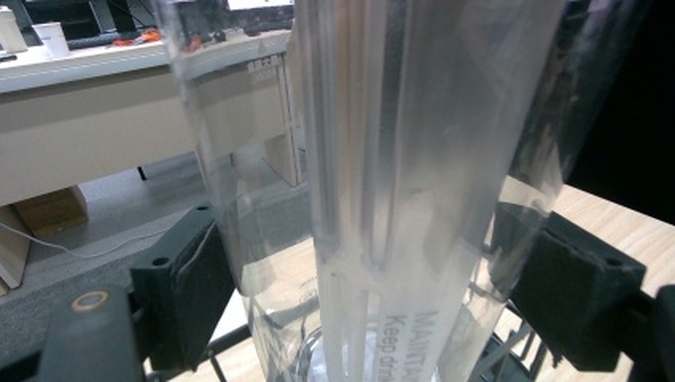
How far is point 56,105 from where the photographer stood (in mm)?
1118

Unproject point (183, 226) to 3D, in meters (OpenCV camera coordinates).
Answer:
(-0.036, 0.008, 0.081)

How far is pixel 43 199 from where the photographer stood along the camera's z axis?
1480mm

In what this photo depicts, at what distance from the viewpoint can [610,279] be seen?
2.53 inches

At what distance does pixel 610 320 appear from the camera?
6.7 centimetres

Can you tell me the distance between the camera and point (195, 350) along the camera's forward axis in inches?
2.92

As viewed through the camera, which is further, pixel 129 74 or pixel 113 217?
pixel 113 217

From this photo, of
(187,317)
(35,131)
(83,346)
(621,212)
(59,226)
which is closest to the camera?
(83,346)

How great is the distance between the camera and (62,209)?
1.541 m

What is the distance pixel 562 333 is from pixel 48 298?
5.245 ft

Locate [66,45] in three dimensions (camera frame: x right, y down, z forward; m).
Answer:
(-0.900, -0.484, 1.136)

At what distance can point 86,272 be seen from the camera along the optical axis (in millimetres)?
1311

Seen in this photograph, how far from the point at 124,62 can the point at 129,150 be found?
0.321m

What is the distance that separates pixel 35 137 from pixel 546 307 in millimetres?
1495

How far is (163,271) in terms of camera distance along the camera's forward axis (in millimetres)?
64

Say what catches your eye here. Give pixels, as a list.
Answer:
- tall clear plastic container (398, 159)

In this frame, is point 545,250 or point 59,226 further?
point 59,226

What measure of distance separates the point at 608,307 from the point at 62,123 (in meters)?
1.479
